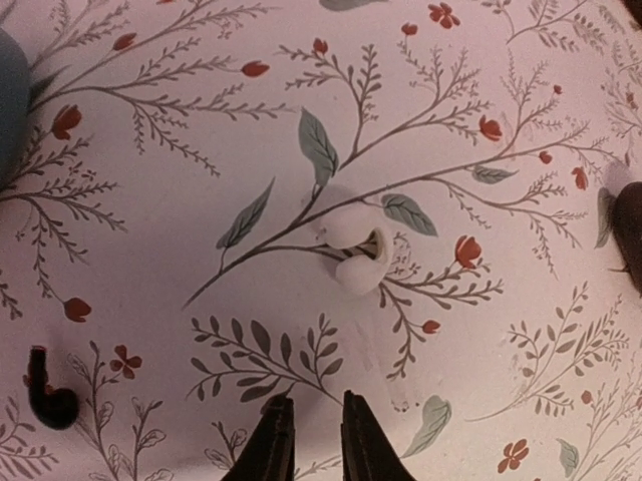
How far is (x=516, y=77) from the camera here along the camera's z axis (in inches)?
5.13

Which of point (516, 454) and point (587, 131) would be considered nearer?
point (516, 454)

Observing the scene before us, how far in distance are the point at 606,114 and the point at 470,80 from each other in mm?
97

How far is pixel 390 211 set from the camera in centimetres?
11.6

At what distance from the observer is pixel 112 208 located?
0.106 metres

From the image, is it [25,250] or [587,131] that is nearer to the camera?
[25,250]

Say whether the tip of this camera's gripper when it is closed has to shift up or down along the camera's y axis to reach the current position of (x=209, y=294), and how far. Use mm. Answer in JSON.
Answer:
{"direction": "up", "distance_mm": 33}

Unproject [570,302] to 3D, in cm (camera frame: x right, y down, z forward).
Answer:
(11.0, 2.9, 12.0)

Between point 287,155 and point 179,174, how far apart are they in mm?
38

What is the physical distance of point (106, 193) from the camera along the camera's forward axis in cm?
10.7

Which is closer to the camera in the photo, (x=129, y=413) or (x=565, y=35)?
(x=129, y=413)

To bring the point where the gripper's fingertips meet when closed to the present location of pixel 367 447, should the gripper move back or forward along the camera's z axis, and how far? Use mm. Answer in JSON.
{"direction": "back", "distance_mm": 27}

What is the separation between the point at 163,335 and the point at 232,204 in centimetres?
5.0

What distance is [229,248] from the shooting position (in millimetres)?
109

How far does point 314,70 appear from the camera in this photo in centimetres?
12.0

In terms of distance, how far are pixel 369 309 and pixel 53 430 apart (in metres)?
0.135

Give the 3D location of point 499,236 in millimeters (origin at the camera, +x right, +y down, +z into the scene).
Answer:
(70, 1, 119)

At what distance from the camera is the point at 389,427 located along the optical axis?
4.20 inches

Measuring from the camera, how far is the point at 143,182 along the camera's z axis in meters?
0.108

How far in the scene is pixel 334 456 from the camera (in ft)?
0.340

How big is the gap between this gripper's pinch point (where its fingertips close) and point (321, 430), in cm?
1.9

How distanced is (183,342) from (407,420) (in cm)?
8.3

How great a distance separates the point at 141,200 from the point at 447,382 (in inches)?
4.98

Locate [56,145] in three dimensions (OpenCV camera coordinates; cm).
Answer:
(-10.4, -3.6, 10.6)

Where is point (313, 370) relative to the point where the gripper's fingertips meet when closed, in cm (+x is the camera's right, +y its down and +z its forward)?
(-0.2, -0.7, 1.3)
